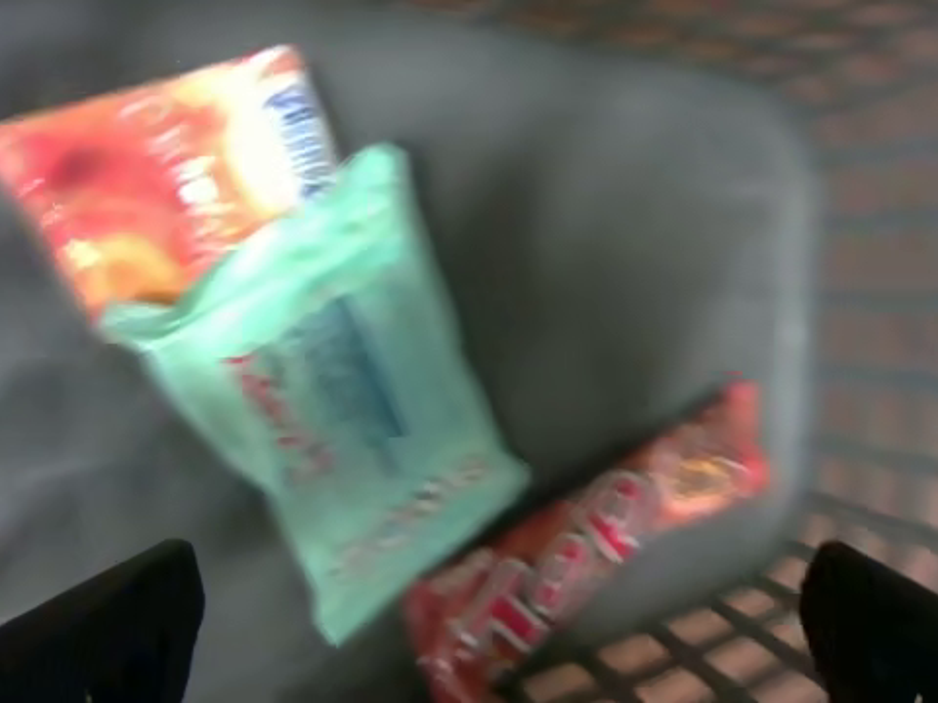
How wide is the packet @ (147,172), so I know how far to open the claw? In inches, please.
1.9 in
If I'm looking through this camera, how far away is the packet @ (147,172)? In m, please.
0.152 m
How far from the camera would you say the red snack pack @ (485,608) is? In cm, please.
21.7 cm
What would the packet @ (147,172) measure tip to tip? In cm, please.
7.1 cm
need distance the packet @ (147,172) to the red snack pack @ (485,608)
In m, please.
0.167 m
